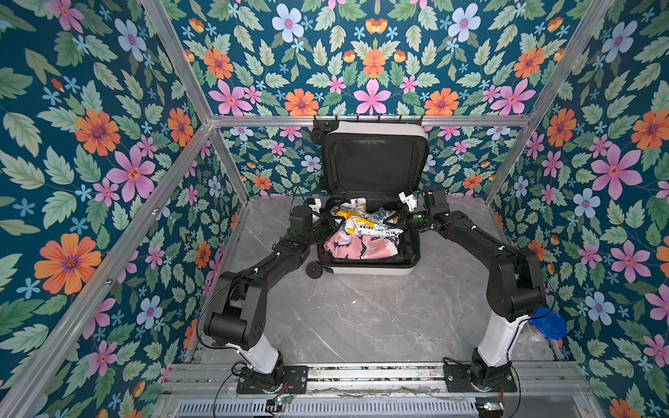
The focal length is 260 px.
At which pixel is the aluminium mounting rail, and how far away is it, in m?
(181, 382), 0.763 m
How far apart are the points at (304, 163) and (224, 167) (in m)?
0.335
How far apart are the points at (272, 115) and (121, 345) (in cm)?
80.4
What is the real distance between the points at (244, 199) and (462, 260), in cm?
102.0
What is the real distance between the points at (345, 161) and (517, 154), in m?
0.714
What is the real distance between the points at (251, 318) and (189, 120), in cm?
75.6
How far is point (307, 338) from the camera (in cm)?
83.2
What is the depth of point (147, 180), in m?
0.701
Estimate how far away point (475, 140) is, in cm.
102.8
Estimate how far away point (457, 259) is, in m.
1.016
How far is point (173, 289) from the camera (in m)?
0.801
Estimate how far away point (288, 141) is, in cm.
102.4
